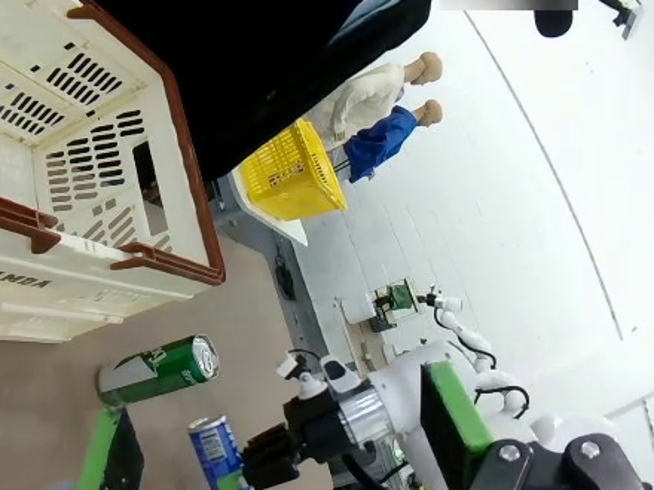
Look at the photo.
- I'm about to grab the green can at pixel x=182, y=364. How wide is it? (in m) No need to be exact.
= 0.05
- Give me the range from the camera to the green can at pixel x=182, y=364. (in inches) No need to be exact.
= 21
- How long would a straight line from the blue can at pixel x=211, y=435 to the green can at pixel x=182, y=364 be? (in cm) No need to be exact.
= 15
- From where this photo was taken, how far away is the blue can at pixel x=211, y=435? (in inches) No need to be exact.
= 25
